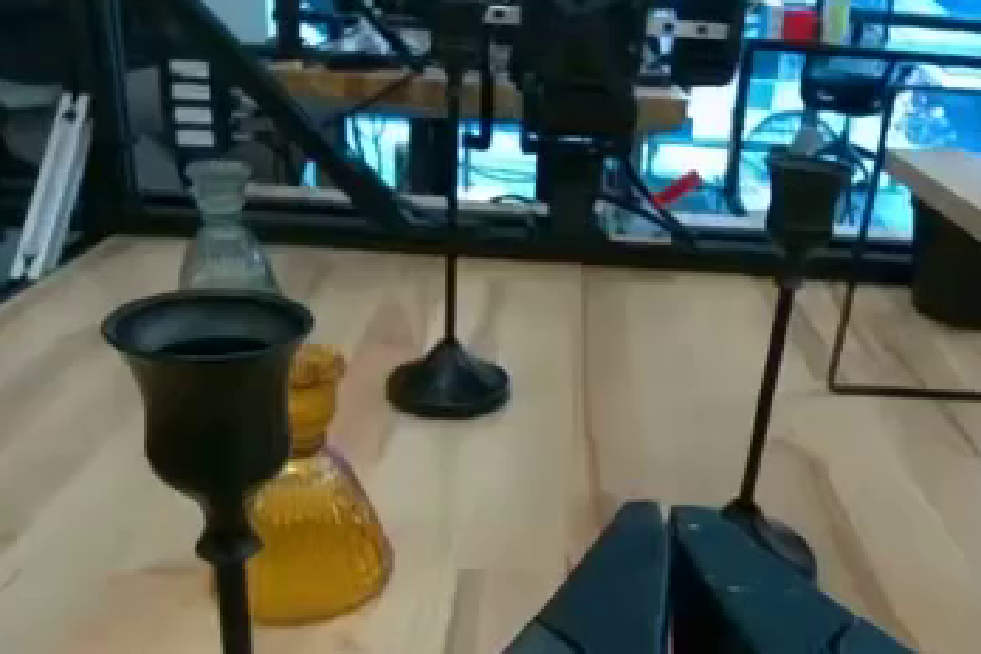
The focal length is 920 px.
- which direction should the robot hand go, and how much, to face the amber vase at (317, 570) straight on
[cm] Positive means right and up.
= [-11.3, -12.0]
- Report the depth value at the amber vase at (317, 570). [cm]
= 33.6
